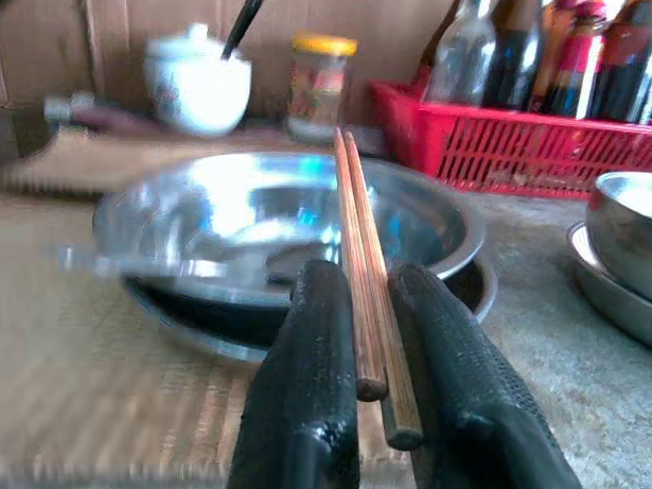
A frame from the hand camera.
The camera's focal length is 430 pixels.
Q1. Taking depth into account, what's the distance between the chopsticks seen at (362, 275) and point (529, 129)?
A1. 35.1 centimetres

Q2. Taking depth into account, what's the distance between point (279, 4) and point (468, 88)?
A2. 27.2 centimetres

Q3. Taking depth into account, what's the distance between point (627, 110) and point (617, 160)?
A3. 5.2 centimetres

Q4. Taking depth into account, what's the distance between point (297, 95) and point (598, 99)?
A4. 31.8 centimetres

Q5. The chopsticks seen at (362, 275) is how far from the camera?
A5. 11.1 centimetres

